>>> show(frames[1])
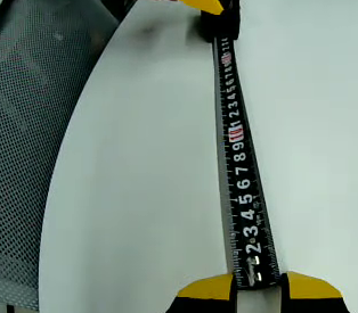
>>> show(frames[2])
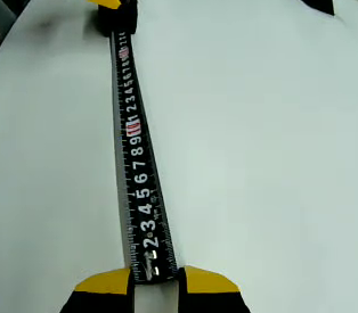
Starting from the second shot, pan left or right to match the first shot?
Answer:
left
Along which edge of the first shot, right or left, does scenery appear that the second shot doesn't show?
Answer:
left
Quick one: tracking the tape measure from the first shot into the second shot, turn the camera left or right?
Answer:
left
